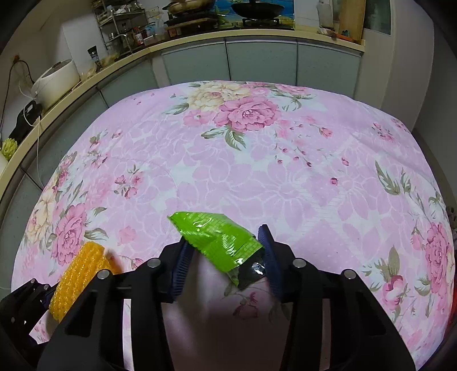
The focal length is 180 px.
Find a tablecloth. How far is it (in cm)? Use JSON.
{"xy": [257, 177], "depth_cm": 15.1}
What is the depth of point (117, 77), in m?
0.548
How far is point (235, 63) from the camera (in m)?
0.748
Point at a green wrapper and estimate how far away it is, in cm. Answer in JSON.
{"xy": [220, 240], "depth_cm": 9.6}
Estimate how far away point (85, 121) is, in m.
0.449
